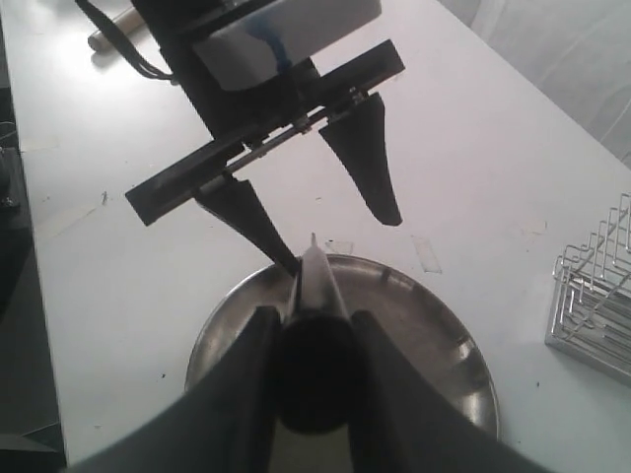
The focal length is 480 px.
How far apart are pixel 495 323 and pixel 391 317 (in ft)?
0.352

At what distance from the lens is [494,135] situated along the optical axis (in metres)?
0.698

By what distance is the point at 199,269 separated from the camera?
484mm

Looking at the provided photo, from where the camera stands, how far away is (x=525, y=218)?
0.594 m

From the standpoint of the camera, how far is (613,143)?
0.795 m

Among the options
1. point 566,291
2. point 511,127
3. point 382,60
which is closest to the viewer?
point 382,60

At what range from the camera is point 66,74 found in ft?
2.163

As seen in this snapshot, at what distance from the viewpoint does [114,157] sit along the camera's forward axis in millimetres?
570

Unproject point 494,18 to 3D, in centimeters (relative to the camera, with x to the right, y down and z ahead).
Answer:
(35.0, -38.4, 95.2)

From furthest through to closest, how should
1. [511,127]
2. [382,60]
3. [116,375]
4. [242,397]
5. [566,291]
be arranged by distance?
[511,127], [566,291], [116,375], [382,60], [242,397]

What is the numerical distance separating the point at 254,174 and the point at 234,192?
0.329m

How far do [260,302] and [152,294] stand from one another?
10.3 cm

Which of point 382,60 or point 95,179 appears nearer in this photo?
point 382,60

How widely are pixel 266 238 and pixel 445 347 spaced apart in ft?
0.863

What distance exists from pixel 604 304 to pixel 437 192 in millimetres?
214

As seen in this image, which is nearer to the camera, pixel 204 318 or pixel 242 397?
pixel 242 397

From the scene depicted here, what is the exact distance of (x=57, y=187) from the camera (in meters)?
0.529

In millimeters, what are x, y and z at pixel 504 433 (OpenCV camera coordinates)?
(162, 186, 419)

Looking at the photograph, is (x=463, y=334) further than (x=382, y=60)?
Yes

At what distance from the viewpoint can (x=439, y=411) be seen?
0.072m

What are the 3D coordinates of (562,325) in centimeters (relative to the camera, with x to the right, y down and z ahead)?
(24.9, 11.1, 49.2)

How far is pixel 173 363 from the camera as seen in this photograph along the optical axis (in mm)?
419

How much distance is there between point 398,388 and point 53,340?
423 millimetres
